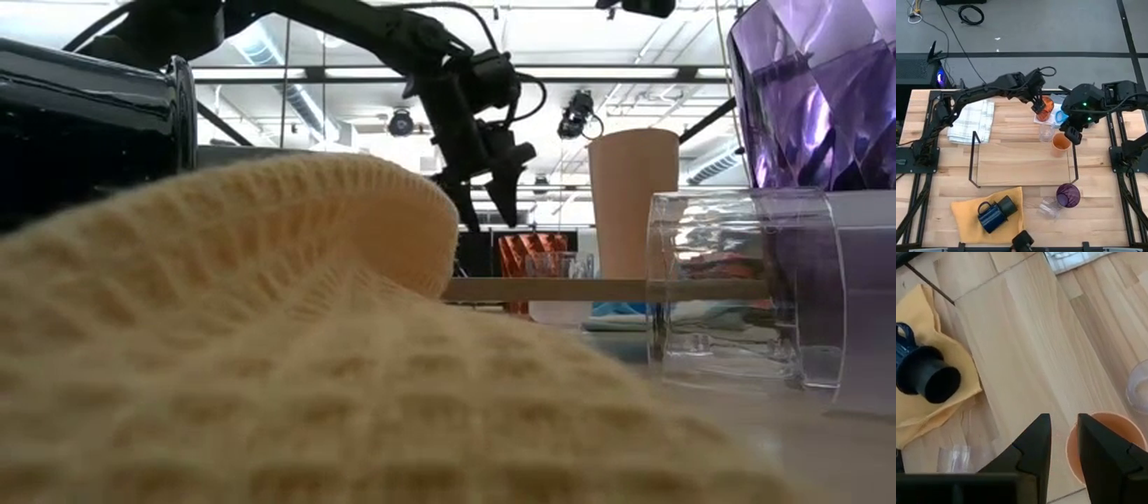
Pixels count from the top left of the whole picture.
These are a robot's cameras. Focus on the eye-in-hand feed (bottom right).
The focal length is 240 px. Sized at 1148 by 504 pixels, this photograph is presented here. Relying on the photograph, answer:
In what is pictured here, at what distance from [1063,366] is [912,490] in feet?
1.180

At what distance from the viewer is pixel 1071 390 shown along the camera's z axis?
0.372 meters

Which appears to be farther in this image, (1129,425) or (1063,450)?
(1063,450)

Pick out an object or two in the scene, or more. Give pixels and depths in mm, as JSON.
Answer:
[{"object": "navy mug", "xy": [916, 369], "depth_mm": 444}]

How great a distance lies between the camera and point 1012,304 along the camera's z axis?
443 millimetres

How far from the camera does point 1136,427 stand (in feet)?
0.704

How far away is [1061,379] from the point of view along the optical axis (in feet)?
1.252

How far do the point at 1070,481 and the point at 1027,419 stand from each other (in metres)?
0.113

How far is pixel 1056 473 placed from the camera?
1.164ft

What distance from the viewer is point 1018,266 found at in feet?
1.497

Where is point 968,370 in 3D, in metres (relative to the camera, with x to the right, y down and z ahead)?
(-0.101, -0.014, 0.472)

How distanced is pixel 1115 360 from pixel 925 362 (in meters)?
0.334

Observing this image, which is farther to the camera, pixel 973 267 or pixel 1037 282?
pixel 973 267

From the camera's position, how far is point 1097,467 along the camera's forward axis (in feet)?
0.243

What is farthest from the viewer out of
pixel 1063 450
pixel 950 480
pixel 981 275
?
pixel 981 275

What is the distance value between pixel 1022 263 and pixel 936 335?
0.712ft

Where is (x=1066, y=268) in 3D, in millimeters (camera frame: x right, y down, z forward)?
(86, -210, 457)

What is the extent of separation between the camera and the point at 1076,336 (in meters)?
0.387
